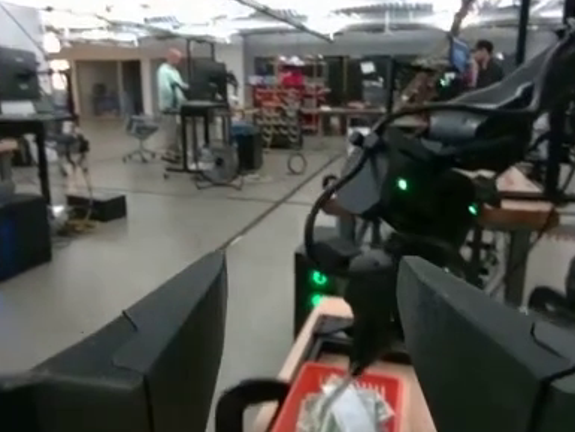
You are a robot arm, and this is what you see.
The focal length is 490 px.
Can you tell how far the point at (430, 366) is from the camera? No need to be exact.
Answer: around 9 cm
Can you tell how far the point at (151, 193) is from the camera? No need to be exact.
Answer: around 522 cm
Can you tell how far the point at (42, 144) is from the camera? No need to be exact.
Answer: around 391 cm
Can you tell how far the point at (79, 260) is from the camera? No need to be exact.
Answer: around 341 cm
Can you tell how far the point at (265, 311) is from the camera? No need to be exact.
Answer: around 270 cm
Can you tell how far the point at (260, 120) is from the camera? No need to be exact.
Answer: around 607 cm
